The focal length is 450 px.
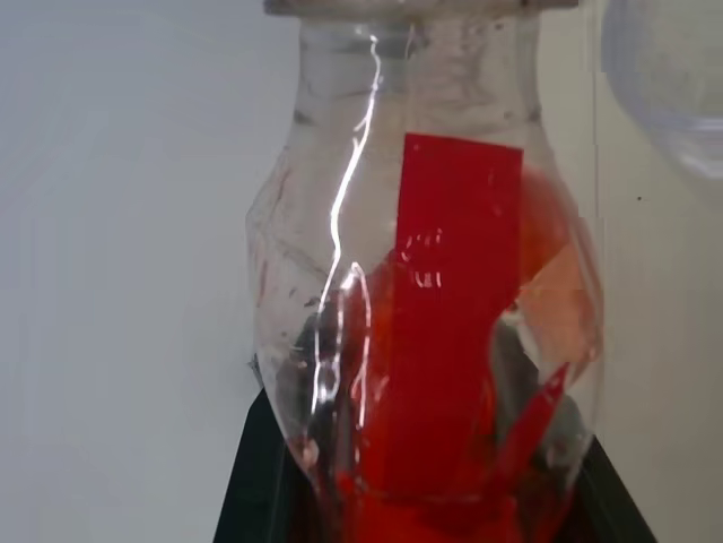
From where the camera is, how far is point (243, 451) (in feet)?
0.208

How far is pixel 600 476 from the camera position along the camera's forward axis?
67 millimetres

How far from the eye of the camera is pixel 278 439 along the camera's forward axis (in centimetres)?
6.4
